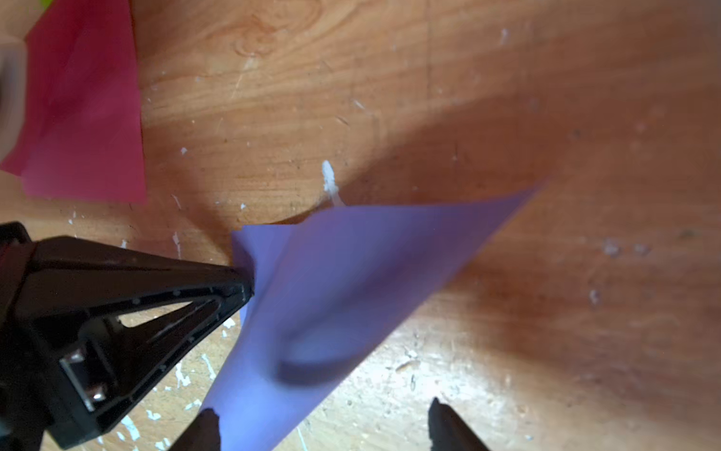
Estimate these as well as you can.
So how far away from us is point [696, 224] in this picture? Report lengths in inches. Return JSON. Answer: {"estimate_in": 3.8}
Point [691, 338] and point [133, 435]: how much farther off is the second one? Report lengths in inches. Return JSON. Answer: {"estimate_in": 4.3}
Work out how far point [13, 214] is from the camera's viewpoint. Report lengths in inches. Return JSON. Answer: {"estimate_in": 9.6}
